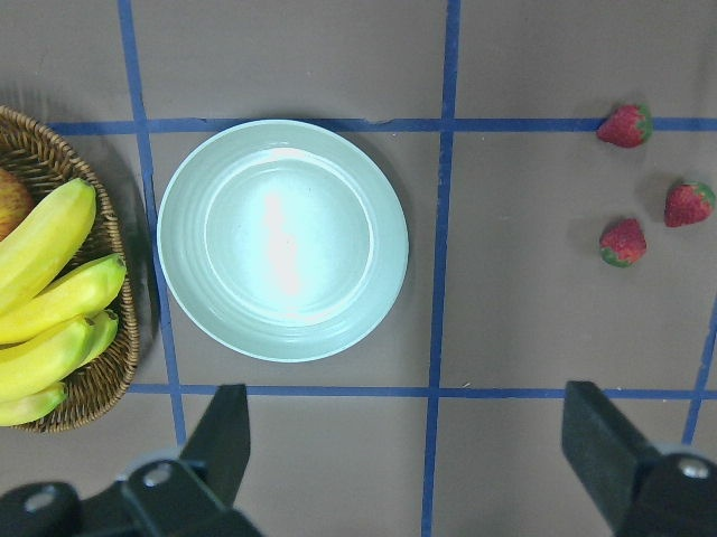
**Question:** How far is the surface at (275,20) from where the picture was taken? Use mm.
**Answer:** The camera is 382 millimeters from the surface at (275,20).

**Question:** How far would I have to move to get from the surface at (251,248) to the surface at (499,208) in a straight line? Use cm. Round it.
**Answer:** That's roughly 20 centimeters.

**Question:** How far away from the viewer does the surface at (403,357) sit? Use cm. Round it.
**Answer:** Close to 47 centimeters.

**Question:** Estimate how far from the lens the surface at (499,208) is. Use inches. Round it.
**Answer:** About 17 inches.

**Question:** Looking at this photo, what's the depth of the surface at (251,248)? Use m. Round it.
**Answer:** I'd estimate 0.43 meters.

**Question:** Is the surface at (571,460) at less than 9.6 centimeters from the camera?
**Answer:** nope

